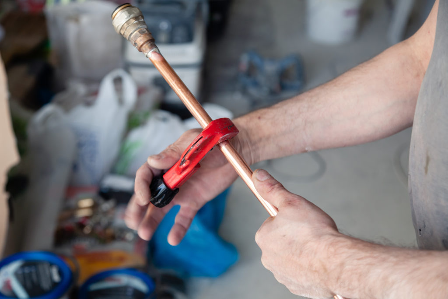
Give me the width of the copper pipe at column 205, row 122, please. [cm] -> About 1.3 cm, judging by the image.
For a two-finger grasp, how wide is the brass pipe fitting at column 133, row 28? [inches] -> Somewhere near 1.2 in.
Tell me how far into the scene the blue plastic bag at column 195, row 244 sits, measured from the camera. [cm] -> 132.0 cm, roughly.
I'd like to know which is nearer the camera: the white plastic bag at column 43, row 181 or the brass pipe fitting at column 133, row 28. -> The brass pipe fitting is the nearer one.
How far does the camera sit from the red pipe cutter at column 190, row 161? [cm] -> 75.2 cm.
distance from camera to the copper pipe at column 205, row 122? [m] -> It's about 0.744 m away.
